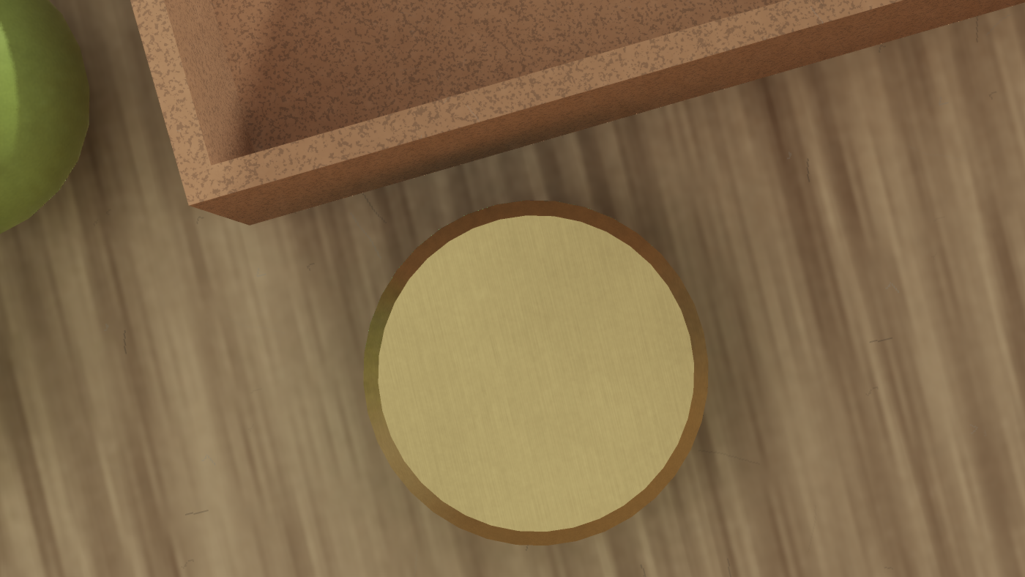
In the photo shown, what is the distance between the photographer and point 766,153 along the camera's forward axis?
399mm

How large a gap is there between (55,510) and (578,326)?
151 millimetres

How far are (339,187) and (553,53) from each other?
0.071 metres

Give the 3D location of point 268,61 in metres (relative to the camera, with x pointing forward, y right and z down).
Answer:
(0.396, -0.065, -0.060)

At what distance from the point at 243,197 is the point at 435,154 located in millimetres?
50

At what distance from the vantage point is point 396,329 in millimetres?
363

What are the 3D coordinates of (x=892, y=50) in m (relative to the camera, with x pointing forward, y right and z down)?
(0.399, 0.102, -0.064)

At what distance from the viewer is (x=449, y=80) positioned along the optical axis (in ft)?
1.299

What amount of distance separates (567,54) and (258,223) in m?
0.094

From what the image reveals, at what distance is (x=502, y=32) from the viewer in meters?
0.396

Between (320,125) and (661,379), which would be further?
(320,125)

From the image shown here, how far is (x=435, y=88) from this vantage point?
1.299 ft

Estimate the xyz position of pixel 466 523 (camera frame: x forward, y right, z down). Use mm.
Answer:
(364, -11, 57)

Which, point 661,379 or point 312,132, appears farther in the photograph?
point 312,132

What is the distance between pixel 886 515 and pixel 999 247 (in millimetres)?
78

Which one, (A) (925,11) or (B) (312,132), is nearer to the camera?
(A) (925,11)

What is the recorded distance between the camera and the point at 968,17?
15.67 inches

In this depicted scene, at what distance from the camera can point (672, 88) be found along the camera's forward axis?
36.5 cm

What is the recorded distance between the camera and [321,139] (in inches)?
12.74

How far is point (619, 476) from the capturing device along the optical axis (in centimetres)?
36.3

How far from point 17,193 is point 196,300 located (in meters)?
0.061
